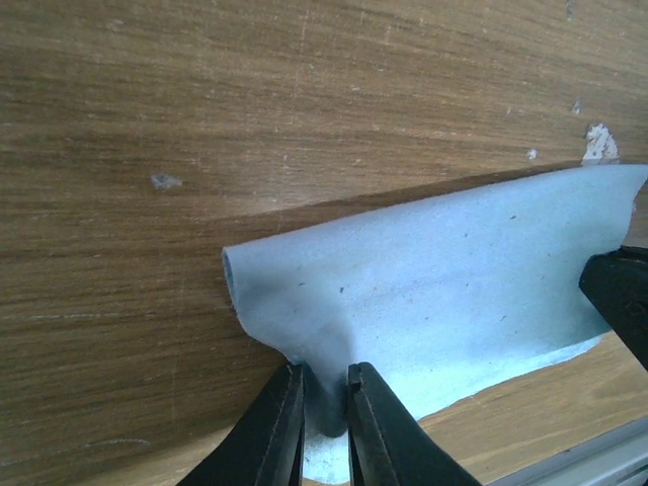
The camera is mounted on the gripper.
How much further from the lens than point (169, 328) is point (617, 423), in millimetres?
Around 123 mm.
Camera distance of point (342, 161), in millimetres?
Around 81 mm.
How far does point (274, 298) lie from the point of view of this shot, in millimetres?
Around 82 mm.
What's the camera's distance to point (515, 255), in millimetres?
Around 110 mm.
